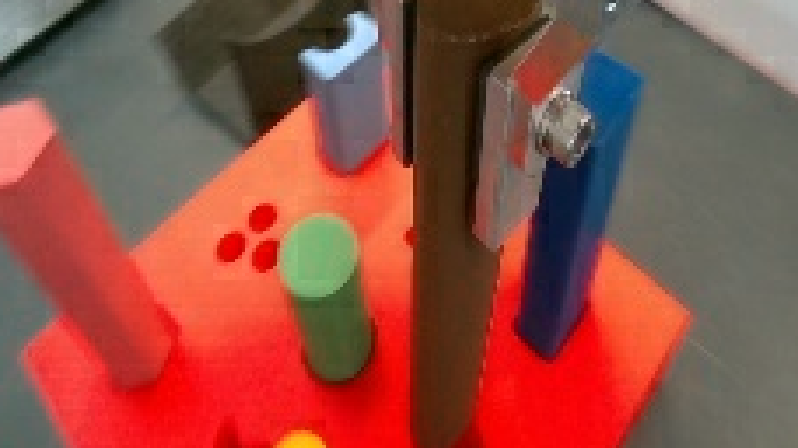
Which appears later when sweeping across the photo from right to left, the green peg at (323,299) or the blue peg at (568,225)?
the green peg
If the hand sits mid-frame, which side of it, right or left, has less room to spare because of the board at (582,428)?
right
If you stood in front of the camera looking at it, would the board at (582,428) be on your right?
no
Which side, right or left, should the arm veer to deliberately nudge the salmon-red peg at (82,246)?
left
If every pixel's x is replaced by image width minus x, does the salmon-red peg at (82,246) then sit to the left or right of the blue peg at (568,225)?
right
